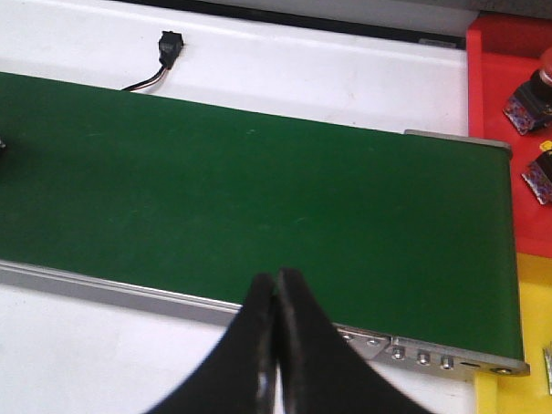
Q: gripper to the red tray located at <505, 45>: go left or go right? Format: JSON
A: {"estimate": "right"}
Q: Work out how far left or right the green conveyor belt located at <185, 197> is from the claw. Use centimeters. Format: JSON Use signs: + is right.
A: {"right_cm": -6.4}
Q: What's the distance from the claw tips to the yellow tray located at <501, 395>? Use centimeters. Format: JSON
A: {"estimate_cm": 27.2}
